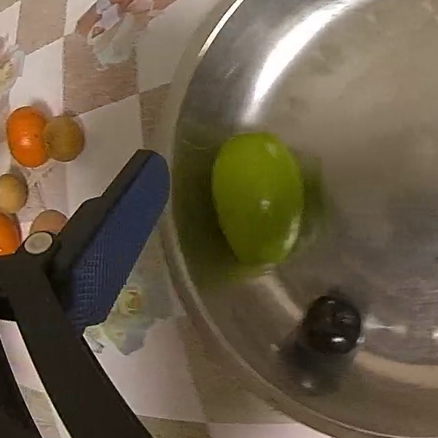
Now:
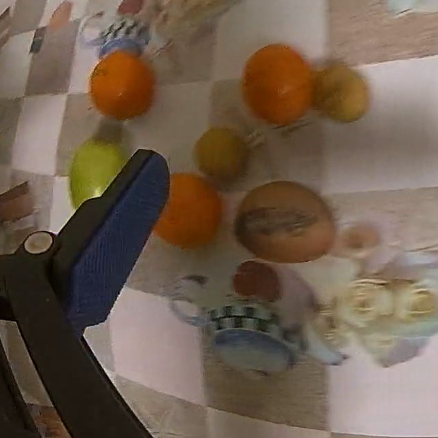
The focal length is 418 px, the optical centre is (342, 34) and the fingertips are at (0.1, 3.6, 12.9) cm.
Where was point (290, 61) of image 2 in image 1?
[25, 119]
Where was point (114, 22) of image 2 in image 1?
out of view
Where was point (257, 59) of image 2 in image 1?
[9, 120]
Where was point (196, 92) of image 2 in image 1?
[2, 150]
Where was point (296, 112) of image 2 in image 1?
[39, 157]
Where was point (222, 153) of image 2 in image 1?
[9, 193]
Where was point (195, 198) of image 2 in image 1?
out of view
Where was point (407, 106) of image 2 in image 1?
[106, 143]
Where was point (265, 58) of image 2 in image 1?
[12, 119]
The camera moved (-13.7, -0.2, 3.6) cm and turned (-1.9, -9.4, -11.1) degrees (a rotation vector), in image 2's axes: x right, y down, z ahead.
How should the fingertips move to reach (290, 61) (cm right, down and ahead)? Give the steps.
Same point in image 1: (25, 119)
Lens distortion: too large to triangulate
Depth by eye ≈ 18.5 cm
Right of the camera = (x - centre x) · depth / focal length = (290 - 342) · 18.5 / 418 = -2.3 cm
Down from the camera = (y - centre y) · depth / focal length = (61 - 34) · 18.5 / 418 = 1.2 cm
Offset = (right, down, depth) - fingertips = (-2.3, 1.2, 18.5) - (0.1, 3.6, 12.9) = (-2.4, -2.4, 5.6) cm
Would the fingertips close on that exact spot? no
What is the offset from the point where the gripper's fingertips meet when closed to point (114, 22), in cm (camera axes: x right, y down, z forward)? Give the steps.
Same point in image 1: out of view, so can't triangulate
Depth by eye ≈ 26.8 cm
Right of the camera ≈ -16.4 cm
Down from the camera ≈ -0.9 cm
Offset = (right, down, depth) - fingertips = (-16.4, -0.9, 26.8) - (0.1, 3.6, 12.9) = (-16.5, -4.5, 13.9) cm
Would the fingertips close on that exact spot? no
